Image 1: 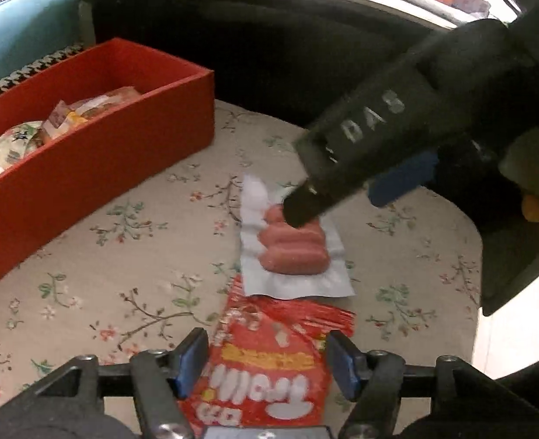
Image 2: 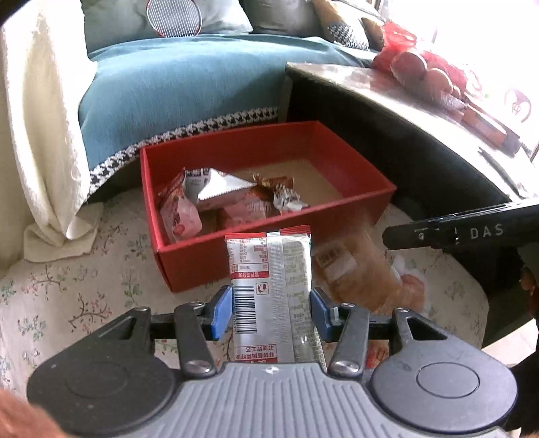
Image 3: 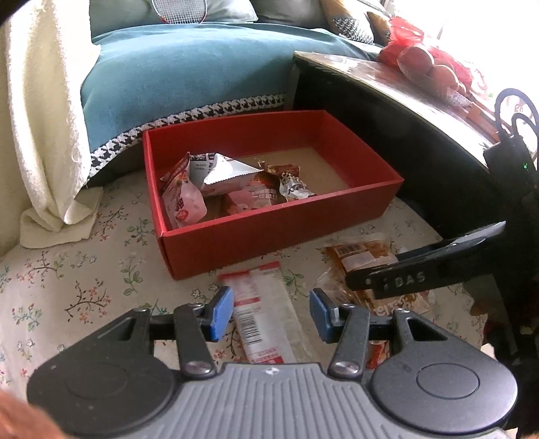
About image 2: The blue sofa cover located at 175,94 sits 28.3 cm from the camera.
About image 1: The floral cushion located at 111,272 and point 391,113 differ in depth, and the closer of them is point 391,113.
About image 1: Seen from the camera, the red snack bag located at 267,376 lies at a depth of 15.3 cm.
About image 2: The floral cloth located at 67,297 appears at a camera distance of 20.4 cm.
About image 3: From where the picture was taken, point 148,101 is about 25.2 cm away.
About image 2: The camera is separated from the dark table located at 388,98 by 34.7 cm.
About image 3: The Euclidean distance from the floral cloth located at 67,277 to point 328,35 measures 79.5 cm.
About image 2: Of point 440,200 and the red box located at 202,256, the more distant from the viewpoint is point 440,200.
